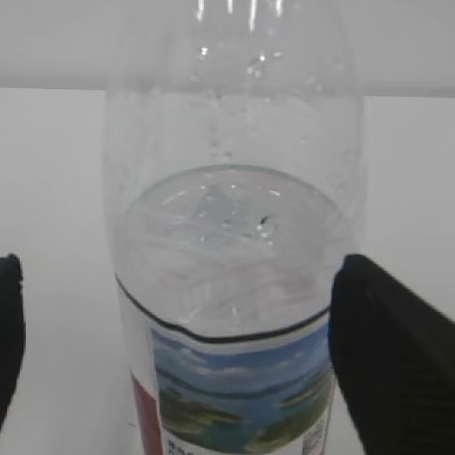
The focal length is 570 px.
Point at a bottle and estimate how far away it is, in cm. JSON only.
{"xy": [235, 153], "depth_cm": 38.4}
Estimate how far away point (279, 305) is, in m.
0.13
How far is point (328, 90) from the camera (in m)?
0.45
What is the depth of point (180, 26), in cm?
43.8
